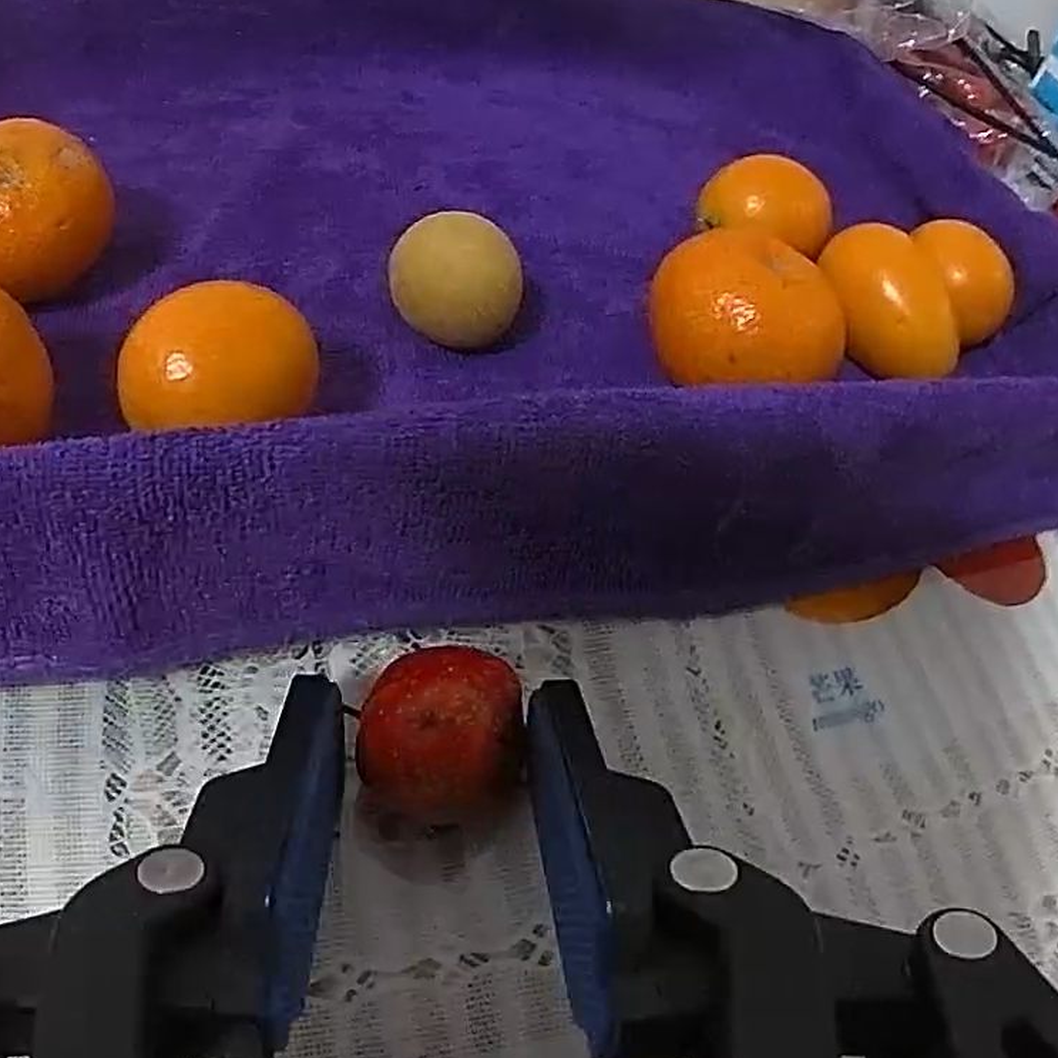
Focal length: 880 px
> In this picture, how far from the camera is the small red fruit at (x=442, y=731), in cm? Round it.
The distance between the lens and the small red fruit at (x=442, y=731) is 11 centimetres.
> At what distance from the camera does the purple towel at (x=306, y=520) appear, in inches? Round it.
Looking through the camera, the purple towel at (x=306, y=520) is about 5 inches away.
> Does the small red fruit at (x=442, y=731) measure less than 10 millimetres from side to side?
no
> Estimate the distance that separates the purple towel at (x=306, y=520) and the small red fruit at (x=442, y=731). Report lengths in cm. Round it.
The distance of the purple towel at (x=306, y=520) from the small red fruit at (x=442, y=731) is about 3 centimetres.
